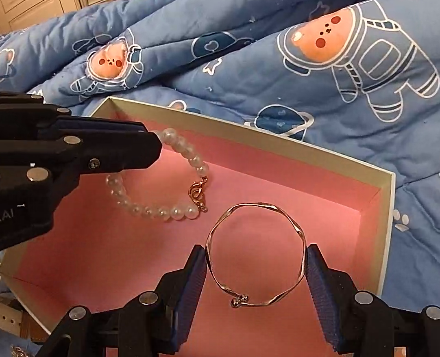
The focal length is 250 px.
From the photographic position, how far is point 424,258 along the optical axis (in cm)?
12.6

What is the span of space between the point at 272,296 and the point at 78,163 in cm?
12.2

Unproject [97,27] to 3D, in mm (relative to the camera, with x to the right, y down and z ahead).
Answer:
(-136, -159, 207)

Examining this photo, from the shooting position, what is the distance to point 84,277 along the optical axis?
148 mm

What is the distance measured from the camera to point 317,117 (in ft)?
0.589

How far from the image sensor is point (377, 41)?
0.366 feet

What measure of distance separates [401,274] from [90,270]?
0.695 ft

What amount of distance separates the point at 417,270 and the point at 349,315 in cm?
11.1

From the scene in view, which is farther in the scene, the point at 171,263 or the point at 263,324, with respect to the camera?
the point at 171,263

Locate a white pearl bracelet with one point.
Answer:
(174, 183)

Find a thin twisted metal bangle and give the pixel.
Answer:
(255, 255)

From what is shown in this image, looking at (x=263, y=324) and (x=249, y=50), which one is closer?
(x=263, y=324)

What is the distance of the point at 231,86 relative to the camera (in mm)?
201

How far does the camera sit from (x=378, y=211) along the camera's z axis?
0.387 feet

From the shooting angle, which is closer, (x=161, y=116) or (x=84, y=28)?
(x=161, y=116)

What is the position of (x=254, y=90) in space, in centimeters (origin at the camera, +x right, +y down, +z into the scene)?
(2.6, -7.1, 19.3)

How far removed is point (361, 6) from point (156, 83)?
0.651ft

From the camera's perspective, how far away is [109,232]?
16.4cm

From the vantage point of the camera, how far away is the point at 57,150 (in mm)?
71
